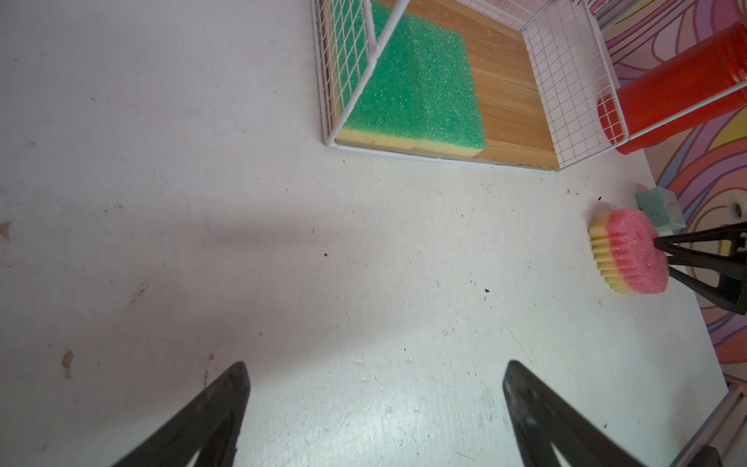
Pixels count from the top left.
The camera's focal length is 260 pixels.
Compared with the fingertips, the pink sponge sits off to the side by 319 millimeters to the right.
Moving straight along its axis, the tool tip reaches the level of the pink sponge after 203 millimeters.
